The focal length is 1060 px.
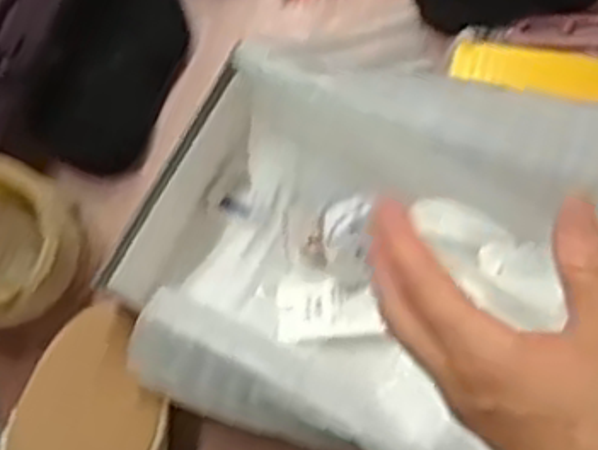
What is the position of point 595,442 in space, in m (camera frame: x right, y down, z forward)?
(0.106, 0.077, 0.376)

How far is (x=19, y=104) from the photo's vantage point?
667 millimetres

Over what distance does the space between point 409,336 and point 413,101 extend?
0.181 meters

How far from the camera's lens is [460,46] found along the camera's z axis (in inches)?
24.82

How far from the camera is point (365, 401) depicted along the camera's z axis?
0.566 metres

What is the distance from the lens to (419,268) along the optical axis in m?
0.410

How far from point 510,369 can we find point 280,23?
37.2 centimetres

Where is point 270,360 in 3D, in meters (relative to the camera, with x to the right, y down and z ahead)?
(-0.014, 0.071, 0.573)

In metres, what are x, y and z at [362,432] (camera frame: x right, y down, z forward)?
(0.033, 0.105, 0.550)

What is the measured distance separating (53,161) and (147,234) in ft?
0.235

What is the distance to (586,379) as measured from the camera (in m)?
0.381

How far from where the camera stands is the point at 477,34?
25.24 inches

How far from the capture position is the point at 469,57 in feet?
2.043

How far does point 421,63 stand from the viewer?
0.653 meters

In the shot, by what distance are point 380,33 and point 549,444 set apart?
345 mm

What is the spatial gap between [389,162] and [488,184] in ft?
0.191

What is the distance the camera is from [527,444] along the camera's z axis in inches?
15.27
